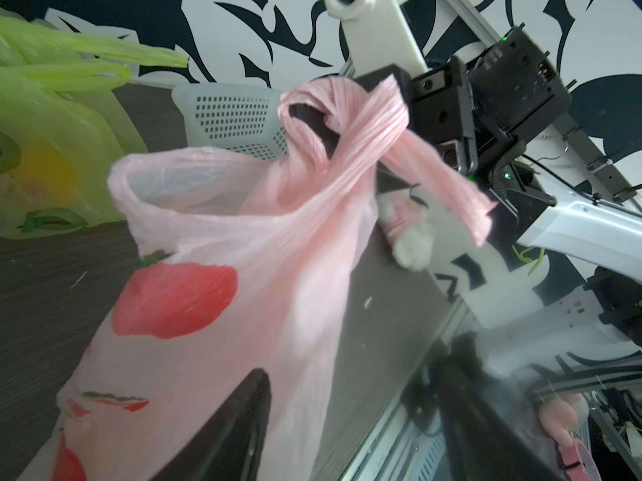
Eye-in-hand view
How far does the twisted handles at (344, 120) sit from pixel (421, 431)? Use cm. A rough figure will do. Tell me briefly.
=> Around 55 cm.
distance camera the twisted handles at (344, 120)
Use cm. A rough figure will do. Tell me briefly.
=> That's 12 cm.
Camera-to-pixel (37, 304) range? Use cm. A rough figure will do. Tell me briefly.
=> Roughly 32 cm from the viewpoint.
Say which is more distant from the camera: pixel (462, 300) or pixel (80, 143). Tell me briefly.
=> It would be pixel (462, 300).
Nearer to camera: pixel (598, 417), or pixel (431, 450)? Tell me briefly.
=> It looks like pixel (431, 450) is nearer.
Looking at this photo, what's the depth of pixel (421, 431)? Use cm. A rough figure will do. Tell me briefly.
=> The camera is 48 cm from pixel (421, 431).
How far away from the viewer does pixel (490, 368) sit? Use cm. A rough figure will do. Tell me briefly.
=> I'd say 42 cm.
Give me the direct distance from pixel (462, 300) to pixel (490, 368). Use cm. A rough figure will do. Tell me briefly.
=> About 39 cm.
